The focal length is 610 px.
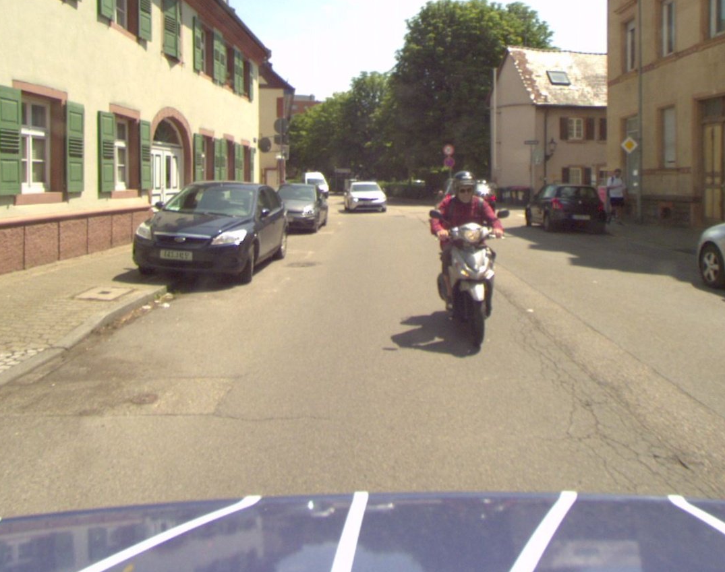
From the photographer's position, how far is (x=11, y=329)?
6600 millimetres

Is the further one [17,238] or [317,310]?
[17,238]

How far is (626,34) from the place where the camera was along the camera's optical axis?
2031 centimetres

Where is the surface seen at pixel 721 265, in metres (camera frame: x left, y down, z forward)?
(-4.85, -0.31, 8.37)

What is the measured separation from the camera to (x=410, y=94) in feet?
135

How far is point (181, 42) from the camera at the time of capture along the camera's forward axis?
15.8m

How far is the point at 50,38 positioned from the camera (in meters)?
9.72

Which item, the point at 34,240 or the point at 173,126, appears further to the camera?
the point at 173,126

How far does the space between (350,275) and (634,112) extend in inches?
571

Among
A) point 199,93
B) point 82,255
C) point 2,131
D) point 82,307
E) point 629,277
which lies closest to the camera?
point 82,307

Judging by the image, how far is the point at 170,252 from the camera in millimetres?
8607

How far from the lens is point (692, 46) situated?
16081 millimetres

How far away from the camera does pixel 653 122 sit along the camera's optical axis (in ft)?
61.5

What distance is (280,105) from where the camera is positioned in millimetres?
30423

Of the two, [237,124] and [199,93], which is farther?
[237,124]

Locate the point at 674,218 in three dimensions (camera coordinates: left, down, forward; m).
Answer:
(-9.14, -2.04, 17.89)

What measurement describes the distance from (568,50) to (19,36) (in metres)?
33.8

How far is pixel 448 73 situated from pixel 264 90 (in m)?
15.3

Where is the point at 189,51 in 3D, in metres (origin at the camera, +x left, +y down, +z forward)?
(4.87, -6.58, 16.41)

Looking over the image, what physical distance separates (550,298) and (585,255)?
216 inches

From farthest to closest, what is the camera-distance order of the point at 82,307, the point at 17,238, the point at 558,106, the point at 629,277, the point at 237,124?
the point at 558,106 → the point at 237,124 → the point at 629,277 → the point at 17,238 → the point at 82,307

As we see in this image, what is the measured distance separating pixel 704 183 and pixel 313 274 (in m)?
11.9

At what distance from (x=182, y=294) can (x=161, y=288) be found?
37 cm
